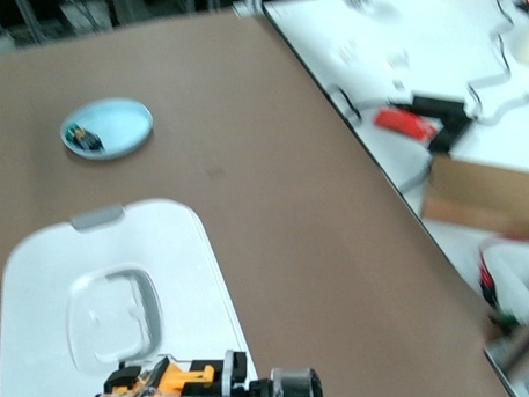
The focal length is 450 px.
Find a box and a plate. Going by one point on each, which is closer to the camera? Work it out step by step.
Box: pixel (486, 197), depth ≈ 69.5 cm
Plate: pixel (116, 126), depth ≈ 92.9 cm
Comparison: 69.5 < 92.9
Answer: box
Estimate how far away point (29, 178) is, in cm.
84.9
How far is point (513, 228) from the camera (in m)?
0.679
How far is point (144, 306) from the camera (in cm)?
46.1
